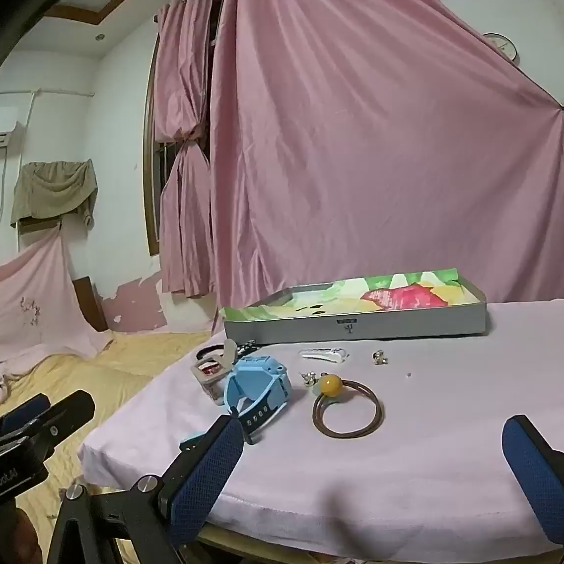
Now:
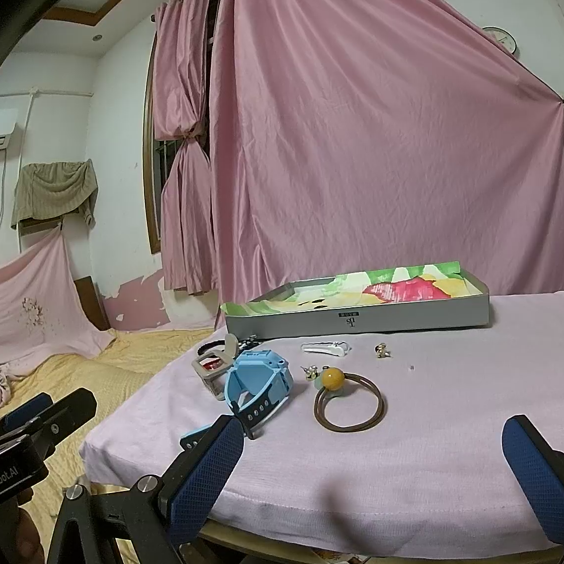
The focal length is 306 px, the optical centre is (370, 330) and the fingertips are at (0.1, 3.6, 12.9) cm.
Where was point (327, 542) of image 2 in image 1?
[324, 546]
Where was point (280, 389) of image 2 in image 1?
[278, 395]
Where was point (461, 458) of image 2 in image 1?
[456, 465]
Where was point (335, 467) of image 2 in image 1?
[333, 472]
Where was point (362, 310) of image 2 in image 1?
[360, 316]
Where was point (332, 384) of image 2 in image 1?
[331, 391]
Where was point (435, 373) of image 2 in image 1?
[432, 380]
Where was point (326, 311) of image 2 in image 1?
[325, 317]
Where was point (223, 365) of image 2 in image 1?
[221, 370]
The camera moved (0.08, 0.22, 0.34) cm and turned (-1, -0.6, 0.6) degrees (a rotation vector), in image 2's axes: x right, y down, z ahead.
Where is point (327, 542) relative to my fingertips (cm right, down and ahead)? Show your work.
In image 1: (324, 546)
Lens distortion: too large to triangulate
Depth by eye ~ 13.7 cm
Right of the camera ~ -2.4 cm
Down from the camera ~ 11.6 cm
From the fingertips = (right, down, depth) - fingertips = (-2.4, 11.6, 13.7) - (0.1, 3.6, 12.9) = (-2.5, 8.0, 0.8) cm
Between the fingers? no
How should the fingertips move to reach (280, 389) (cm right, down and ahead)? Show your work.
In image 1: (278, 395)
Lens distortion: small
With the camera's turn undone = (278, 395) rotated by (1, 0.6, -0.6) degrees = (282, 390)
Shift in x = 282 - 280 = 2 px, too small to triangulate
Depth by eye ~ 22.6 cm
Right of the camera ~ -7.0 cm
Down from the camera ~ 4.6 cm
From the fingertips = (right, down, depth) - fingertips = (-7.0, 4.6, 22.6) - (0.1, 3.6, 12.9) = (-7.1, 1.0, 9.7) cm
Between the fingers? no
